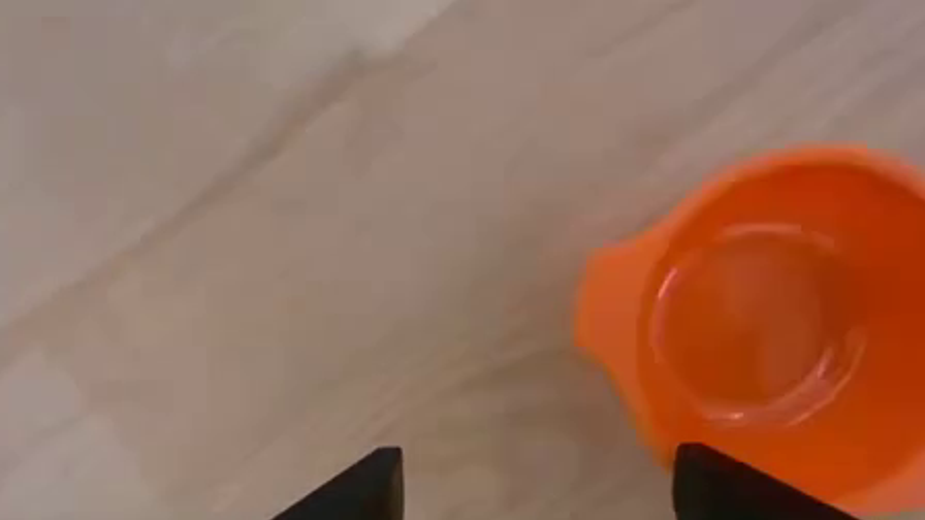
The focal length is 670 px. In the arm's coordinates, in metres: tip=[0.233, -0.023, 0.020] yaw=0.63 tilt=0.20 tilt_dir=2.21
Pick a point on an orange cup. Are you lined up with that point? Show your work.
Orange cup: at (835, 331)
Spot straight below the gripper: (525, 431)
Gap right in the picture ~ 0.060 m
Gap up in the picture ~ 0.022 m
Picture right, in the arm's axes = (cos(yaw), sin(yaw)) = (cos(0.63), sin(0.63)) = (0.808, 0.589)
Picture up, in the arm's axes = (-sin(yaw), cos(yaw)) = (-0.589, 0.808)
Move = gap right * picture right + gap up * picture up = 0.060 * (0.808, 0.589) + 0.022 * (-0.589, 0.808) = (0.036, 0.053) m
New position = tip + move = (0.233, -0.023) + (0.036, 0.053) = (0.269, 0.030) m
Distance to move = sqrt(0.036**2 + 0.053**2) = 0.064 m
Lined up (within 0.02 m)? 0.064 >= 0.02, so no
